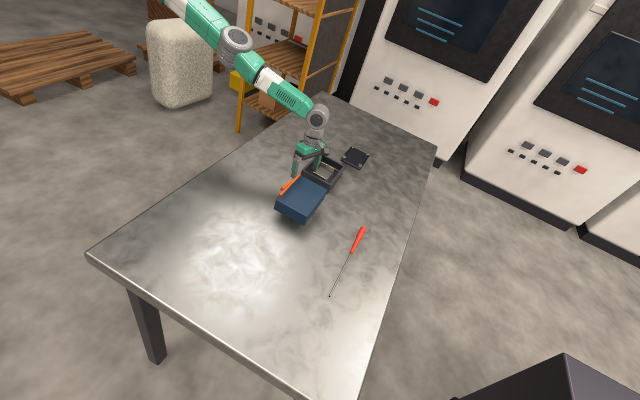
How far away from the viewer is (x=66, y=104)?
241.3cm

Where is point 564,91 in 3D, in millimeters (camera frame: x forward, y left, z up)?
(2420, -1951, 866)

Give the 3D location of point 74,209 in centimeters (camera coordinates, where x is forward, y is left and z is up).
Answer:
(179.2, 145.1, -5.6)

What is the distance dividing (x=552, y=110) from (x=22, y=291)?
12.158ft

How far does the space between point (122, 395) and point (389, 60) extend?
3058mm

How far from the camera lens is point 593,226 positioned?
9.636 ft

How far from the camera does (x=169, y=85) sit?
252.6 centimetres

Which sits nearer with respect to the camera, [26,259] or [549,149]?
[26,259]

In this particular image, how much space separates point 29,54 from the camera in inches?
97.40

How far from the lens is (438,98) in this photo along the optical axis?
2877 millimetres

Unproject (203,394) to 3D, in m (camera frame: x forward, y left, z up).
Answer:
(1.336, 0.513, -0.857)

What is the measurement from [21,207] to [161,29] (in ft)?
4.971

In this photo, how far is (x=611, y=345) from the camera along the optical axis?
218.4cm

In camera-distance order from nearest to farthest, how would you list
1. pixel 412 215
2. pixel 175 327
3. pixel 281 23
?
pixel 412 215 < pixel 175 327 < pixel 281 23

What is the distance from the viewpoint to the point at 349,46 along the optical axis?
3.291 metres

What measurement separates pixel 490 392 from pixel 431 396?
0.394 metres

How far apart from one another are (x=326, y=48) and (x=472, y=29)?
1204 millimetres

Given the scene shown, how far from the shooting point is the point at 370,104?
125.40 inches

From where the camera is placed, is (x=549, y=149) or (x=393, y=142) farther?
(x=549, y=149)

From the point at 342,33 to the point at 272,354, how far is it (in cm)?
249.9

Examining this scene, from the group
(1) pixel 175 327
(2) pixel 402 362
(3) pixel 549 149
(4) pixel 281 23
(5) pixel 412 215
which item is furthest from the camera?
(4) pixel 281 23

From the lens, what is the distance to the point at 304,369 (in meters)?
0.724
